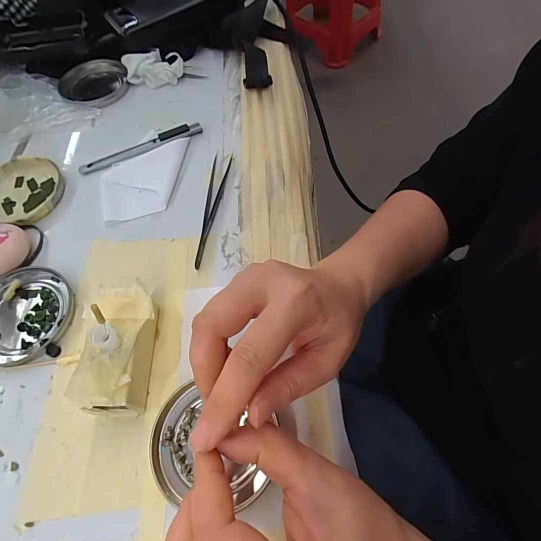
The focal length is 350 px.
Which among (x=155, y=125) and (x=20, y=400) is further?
(x=155, y=125)

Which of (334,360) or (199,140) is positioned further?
(199,140)

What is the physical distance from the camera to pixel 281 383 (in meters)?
0.168

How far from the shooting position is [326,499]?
0.497 feet

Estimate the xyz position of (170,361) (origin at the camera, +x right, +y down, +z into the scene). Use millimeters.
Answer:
(-71, 65, 248)

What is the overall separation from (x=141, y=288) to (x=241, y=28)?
35.1cm

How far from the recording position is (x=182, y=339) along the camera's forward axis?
0.254m

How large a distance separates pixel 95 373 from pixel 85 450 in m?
0.056

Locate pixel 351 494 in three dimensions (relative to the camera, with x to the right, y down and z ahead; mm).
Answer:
(36, 101, 156)

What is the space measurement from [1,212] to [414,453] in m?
0.446

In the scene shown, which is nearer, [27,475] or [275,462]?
[275,462]

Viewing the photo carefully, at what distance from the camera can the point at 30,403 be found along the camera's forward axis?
0.241 m

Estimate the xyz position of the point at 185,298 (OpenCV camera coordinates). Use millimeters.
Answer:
(-67, 22, 272)

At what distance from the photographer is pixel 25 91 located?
396 millimetres

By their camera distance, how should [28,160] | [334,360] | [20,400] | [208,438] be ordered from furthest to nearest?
[28,160] → [20,400] → [334,360] → [208,438]

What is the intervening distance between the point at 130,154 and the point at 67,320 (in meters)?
0.172

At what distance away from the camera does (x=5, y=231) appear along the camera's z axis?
28.6 cm

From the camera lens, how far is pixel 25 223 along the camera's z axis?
1.004ft

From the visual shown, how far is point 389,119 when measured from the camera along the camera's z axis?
163.4 cm

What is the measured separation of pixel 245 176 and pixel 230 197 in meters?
0.026

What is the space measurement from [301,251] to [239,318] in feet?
0.416

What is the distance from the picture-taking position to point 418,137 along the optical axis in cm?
179.4

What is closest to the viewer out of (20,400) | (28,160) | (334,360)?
(334,360)
